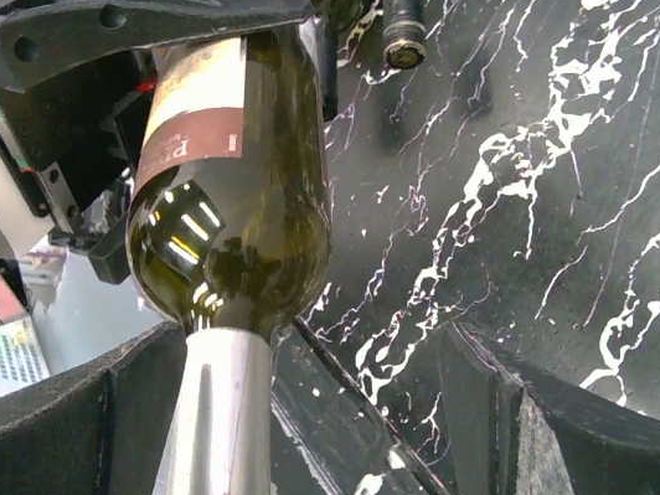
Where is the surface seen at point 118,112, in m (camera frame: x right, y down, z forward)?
(-0.098, -0.063, 0.254)

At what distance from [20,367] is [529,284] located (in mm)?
772

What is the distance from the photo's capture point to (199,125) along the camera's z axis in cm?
18.7

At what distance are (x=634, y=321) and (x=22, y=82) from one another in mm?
311

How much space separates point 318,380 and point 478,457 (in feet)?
1.14

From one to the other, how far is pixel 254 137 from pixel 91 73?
0.09 metres

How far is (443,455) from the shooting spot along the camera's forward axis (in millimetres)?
359

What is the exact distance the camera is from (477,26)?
0.40 meters

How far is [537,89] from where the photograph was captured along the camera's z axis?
1.175ft

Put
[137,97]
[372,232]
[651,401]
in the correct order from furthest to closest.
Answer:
[372,232], [651,401], [137,97]

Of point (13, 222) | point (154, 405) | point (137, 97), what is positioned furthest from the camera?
point (137, 97)

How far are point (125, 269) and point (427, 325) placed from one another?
8.45 inches

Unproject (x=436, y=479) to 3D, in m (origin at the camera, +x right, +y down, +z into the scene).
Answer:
(0.073, 0.159, 0.361)

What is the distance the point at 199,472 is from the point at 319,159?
0.411 feet

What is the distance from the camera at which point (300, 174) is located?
0.641 feet

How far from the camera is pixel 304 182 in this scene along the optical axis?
0.19 m

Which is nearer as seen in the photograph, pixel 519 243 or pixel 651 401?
pixel 651 401

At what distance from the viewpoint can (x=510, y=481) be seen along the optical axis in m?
0.09

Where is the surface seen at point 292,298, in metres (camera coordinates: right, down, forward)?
(-0.012, 0.017, 0.179)

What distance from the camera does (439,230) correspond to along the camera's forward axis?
0.39m

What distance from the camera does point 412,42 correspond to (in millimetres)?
359

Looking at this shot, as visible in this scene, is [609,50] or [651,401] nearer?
[651,401]

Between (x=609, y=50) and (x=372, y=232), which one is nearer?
(x=609, y=50)
